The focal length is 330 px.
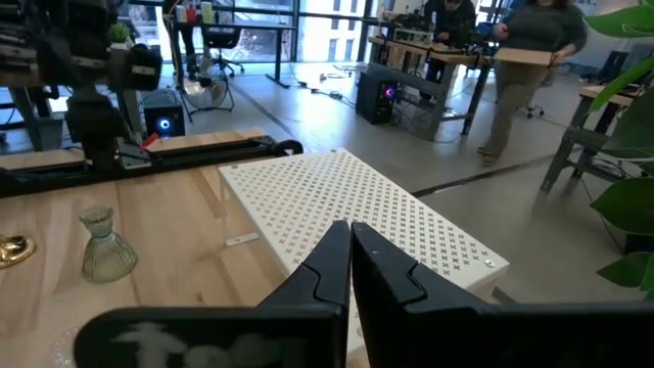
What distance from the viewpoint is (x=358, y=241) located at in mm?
89

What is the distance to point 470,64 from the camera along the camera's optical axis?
9.994ft

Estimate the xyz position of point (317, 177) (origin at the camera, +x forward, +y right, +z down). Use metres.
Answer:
(0.477, -0.012, -0.005)

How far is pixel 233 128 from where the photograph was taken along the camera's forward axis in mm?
3169

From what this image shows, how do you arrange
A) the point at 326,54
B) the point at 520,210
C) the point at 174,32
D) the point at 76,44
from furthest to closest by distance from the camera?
the point at 326,54
the point at 174,32
the point at 520,210
the point at 76,44

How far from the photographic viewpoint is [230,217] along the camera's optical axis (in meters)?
0.596

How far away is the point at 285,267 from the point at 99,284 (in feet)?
0.970

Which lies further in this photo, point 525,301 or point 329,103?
point 329,103

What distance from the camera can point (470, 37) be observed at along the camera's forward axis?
3.168 m

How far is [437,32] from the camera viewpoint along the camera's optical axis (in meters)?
3.357

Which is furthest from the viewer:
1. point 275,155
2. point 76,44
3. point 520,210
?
point 520,210

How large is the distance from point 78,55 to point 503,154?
11.611ft

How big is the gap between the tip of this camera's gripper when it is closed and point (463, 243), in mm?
308

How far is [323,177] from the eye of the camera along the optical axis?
18.84 inches

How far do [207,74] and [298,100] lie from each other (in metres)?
1.133

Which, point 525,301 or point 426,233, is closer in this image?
point 426,233

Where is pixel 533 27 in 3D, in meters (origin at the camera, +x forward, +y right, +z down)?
(2.277, 1.449, -1.065)

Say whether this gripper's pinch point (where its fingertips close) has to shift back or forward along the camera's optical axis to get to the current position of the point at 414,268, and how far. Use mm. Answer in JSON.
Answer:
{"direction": "back", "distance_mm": 37}

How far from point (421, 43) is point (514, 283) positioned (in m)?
2.551

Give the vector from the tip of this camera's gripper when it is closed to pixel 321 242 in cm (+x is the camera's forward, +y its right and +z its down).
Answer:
(-2.1, -1.2, -0.2)

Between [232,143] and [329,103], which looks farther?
[329,103]

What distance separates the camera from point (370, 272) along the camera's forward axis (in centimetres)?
7.9

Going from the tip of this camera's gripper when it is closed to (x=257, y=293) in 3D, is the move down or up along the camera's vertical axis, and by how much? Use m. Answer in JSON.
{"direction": "down", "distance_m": 0.137}

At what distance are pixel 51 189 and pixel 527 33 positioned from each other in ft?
9.145

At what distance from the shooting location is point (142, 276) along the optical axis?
46.0cm

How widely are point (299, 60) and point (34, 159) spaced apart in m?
4.921

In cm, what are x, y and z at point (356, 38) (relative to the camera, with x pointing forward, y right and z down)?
(530.6, 49.4, -227.9)
